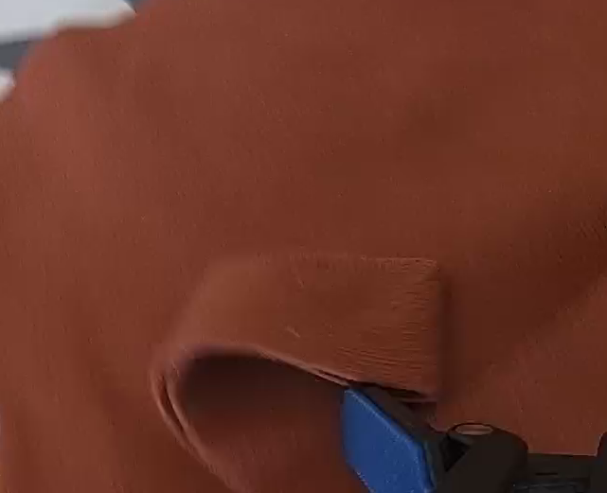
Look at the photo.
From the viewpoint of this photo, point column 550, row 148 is 20 cm away.
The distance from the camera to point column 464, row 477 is 9 cm.
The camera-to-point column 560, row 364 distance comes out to 17 cm.
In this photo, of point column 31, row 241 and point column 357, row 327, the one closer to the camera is point column 357, row 327.
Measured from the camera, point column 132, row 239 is 21 cm away.
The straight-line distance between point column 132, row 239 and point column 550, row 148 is 13 cm.
